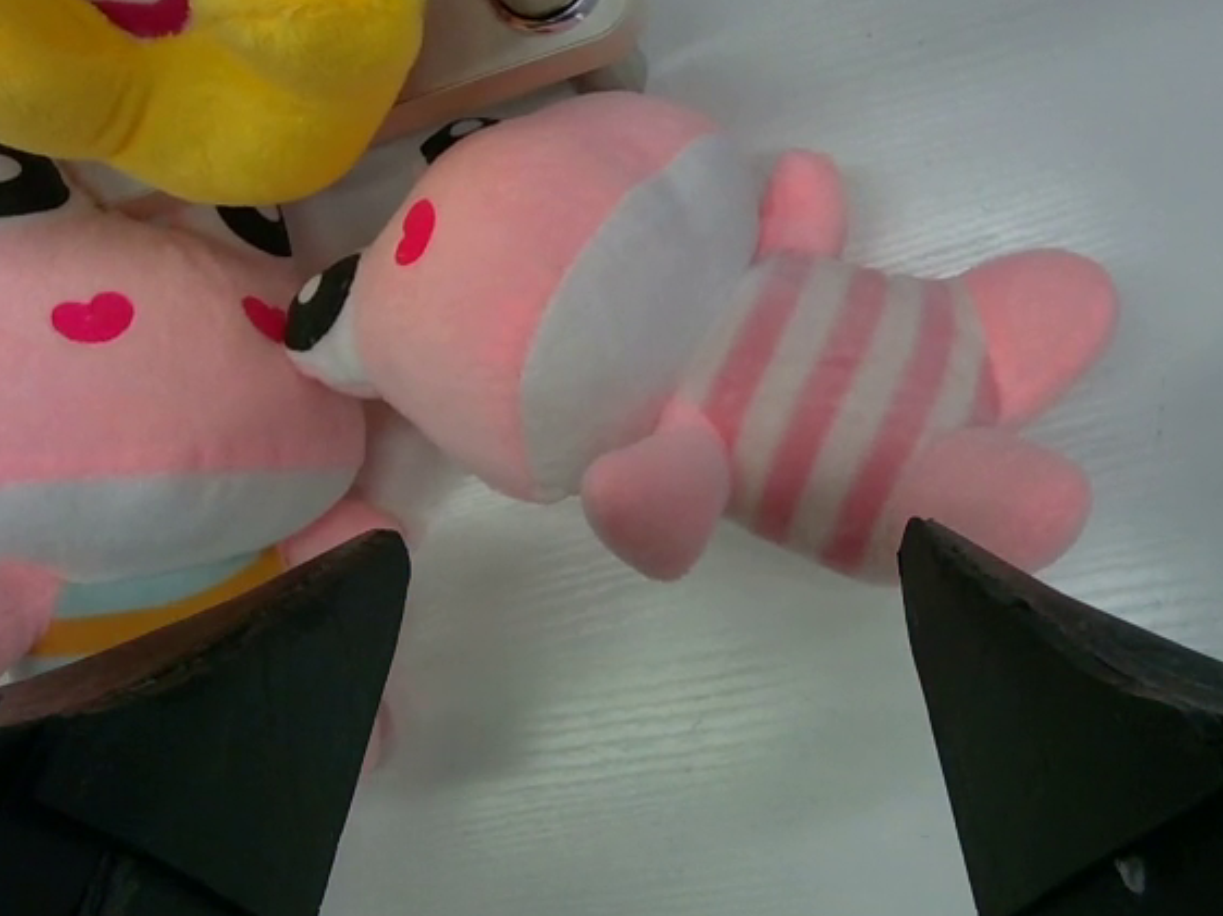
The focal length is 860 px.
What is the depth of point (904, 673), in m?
0.26
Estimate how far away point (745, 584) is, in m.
0.27
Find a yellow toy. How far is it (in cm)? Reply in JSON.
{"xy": [249, 105], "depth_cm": 16.6}
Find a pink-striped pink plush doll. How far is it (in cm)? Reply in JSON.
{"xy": [616, 316], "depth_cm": 18.7}
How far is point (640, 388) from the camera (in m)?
0.19
